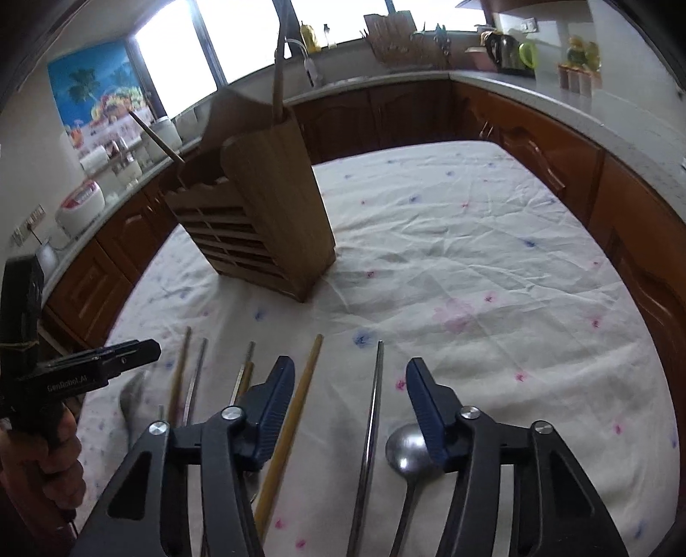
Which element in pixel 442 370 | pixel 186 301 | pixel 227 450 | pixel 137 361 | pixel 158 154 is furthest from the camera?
pixel 158 154

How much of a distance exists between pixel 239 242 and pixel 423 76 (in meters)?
1.00

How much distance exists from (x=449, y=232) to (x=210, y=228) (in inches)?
7.79

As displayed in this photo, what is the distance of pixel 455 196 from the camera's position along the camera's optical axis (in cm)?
24.1

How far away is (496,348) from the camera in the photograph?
0.14 meters

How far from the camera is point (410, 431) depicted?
119mm

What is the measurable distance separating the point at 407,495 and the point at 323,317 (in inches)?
5.04

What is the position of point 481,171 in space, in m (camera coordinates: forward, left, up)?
(0.267, -0.162, 0.148)

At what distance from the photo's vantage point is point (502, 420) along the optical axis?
0.355 ft

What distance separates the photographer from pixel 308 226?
0.19m

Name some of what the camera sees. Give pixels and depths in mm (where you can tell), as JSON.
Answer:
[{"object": "wooden chopstick", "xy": [291, 429], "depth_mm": 136}, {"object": "kettle", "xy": [508, 52]}, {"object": "rice cooker", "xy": [79, 212]}, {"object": "metal chopstick", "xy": [371, 429], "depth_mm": 126}, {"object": "metal spoon", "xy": [407, 450], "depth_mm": 111}, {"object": "cloth", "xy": [471, 266], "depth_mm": 179}]

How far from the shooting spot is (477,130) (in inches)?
23.77

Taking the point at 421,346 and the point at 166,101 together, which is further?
the point at 166,101

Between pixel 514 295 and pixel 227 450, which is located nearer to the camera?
pixel 227 450

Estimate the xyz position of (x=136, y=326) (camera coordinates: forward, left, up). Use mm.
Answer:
(249, 262, -41)

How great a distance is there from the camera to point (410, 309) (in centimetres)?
17.0

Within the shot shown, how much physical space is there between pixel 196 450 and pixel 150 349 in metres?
0.18

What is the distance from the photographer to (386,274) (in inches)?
7.75
